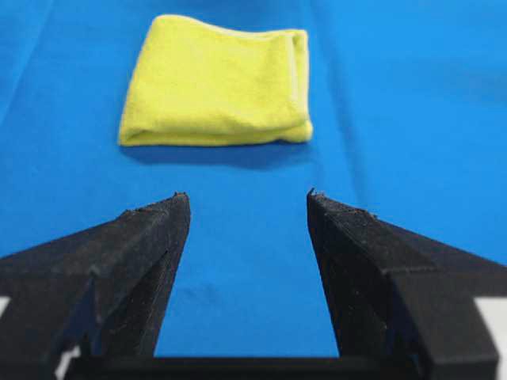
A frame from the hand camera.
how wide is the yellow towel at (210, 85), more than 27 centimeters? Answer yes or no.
No.
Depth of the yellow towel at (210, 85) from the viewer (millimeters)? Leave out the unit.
403
